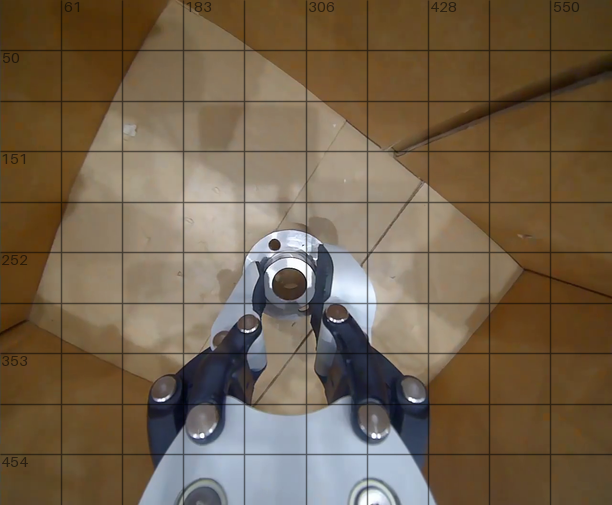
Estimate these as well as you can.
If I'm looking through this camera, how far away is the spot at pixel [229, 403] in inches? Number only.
2.6

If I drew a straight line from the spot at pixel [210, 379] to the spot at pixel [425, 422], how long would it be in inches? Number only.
2.6

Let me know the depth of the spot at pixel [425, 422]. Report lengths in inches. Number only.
2.7

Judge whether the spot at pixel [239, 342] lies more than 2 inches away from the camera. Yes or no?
Yes

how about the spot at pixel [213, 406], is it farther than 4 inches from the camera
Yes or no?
No

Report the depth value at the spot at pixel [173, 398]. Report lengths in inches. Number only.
2.8

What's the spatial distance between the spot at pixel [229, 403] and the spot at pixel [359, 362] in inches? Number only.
1.6

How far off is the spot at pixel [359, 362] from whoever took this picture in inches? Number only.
3.0

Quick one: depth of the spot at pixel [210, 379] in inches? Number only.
2.8

